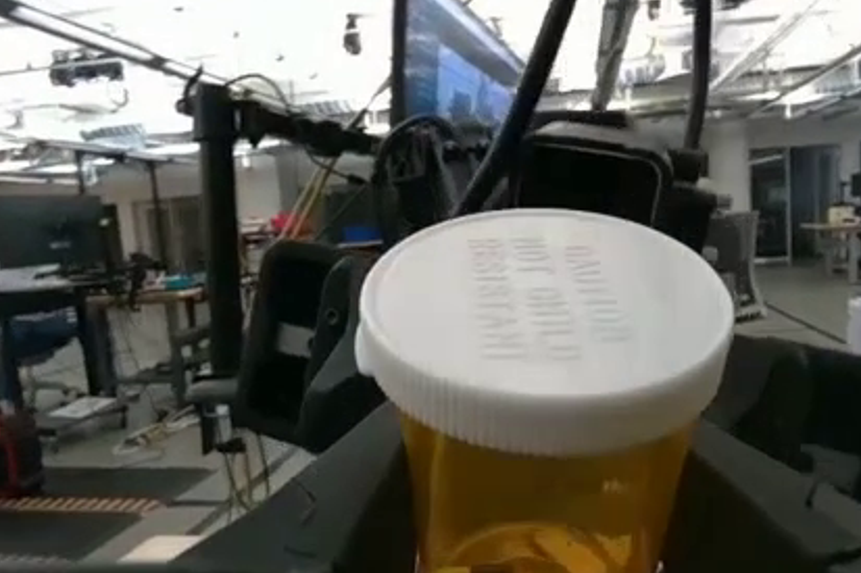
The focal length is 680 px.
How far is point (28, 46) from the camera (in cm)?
480.2
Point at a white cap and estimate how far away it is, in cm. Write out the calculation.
Pixel: (547, 315)
Endpoints: (361, 318), (726, 346)
Size in the image = √((726 - 361)² + (346 - 318)²) = 366 px
Real size ≈ 4.3 cm
Distance from the camera = focal length × real size / size in the image = 680 × 4.3 / 366 = 8.0 cm
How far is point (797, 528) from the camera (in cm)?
6.5
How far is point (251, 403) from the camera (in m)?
0.22
